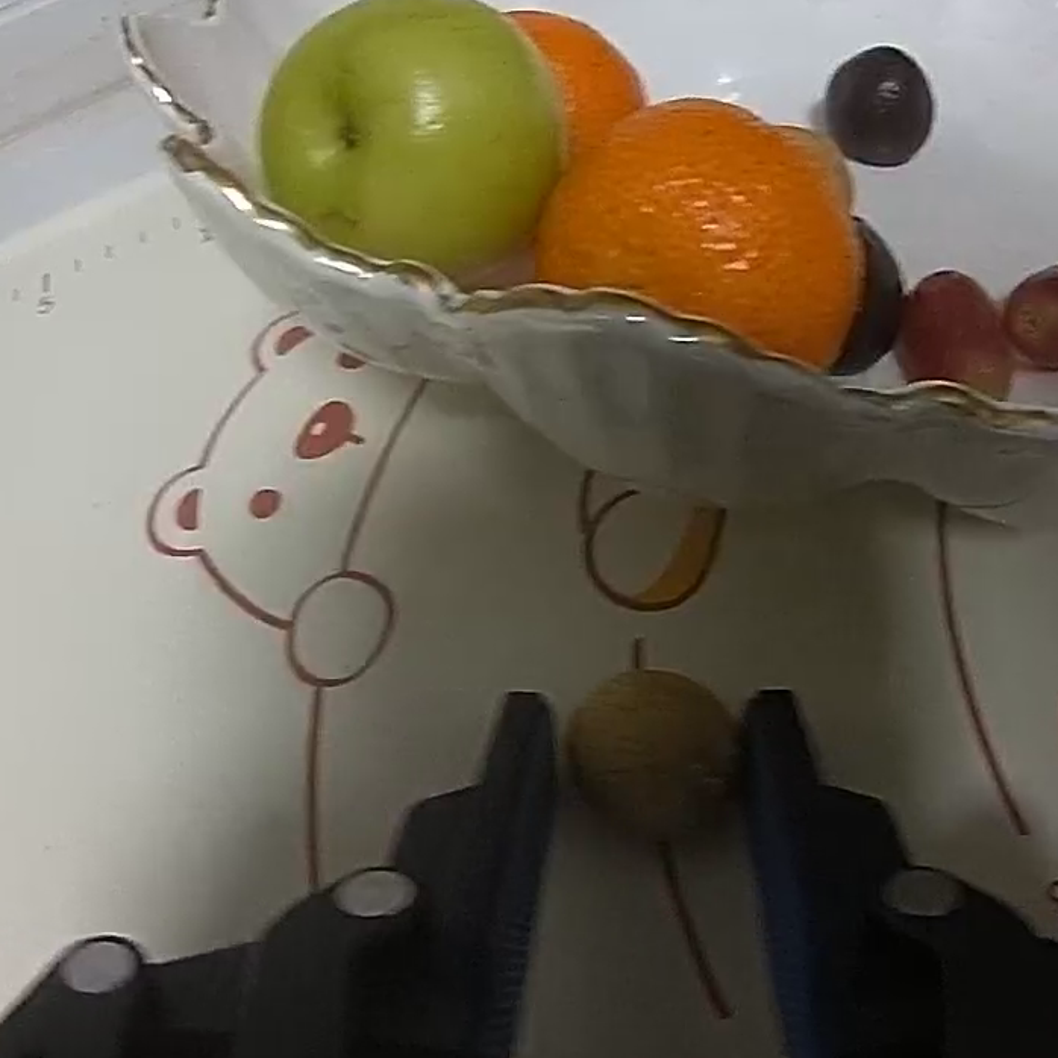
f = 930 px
### With respect to the picture, does the bowl @ 961,455 head down or up to reach the small tan round fruit @ 654,754?
Down.

### Fingers open to 5 cm. Is the small tan round fruit @ 654,754 too wide for them? Write 1 for yes and 0 for no.
0

### Horizontally in the photo, is the path from the small tan round fruit @ 654,754 to the bowl @ 961,455 to the right or to the left?
Right.

